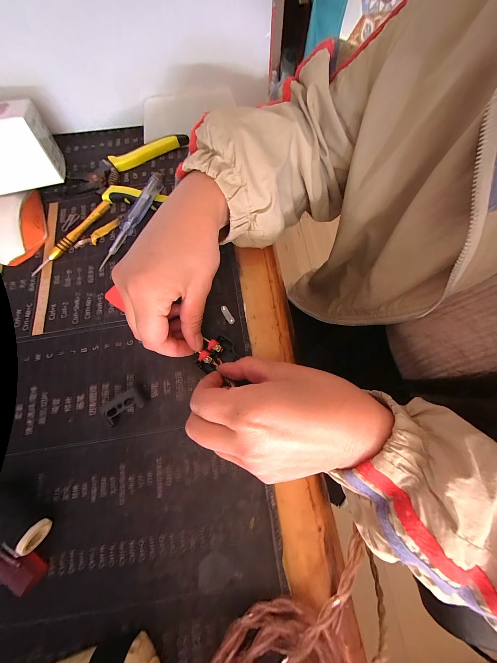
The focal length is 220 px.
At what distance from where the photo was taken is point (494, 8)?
0.403 feet

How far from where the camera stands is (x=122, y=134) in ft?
0.991

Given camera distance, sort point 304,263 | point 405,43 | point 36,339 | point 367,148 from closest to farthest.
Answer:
point 405,43, point 367,148, point 36,339, point 304,263

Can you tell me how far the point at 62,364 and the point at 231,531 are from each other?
0.705ft

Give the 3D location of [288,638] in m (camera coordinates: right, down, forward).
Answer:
(0.026, 0.202, 0.147)

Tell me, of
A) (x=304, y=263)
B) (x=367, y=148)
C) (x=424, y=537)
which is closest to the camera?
(x=424, y=537)

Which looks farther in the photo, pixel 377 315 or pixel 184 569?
pixel 377 315

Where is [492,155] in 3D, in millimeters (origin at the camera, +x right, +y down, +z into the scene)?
(140, -101, 128)

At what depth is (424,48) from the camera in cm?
14.9

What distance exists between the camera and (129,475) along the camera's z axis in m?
0.189

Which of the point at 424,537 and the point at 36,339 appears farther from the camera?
the point at 36,339

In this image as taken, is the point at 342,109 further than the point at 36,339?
No

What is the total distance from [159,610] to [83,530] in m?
0.083

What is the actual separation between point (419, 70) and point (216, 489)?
34.6 cm

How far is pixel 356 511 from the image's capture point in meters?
0.158

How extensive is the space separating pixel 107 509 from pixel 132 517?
0.022 meters

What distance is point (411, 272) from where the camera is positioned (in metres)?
0.207

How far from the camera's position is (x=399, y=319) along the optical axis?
0.232 meters

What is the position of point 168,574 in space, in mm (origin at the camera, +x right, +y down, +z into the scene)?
(-61, 186, 171)

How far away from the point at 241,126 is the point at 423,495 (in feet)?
0.875

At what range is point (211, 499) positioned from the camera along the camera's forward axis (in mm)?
183

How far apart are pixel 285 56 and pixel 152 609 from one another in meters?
1.982

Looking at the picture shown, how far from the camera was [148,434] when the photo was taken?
199 millimetres
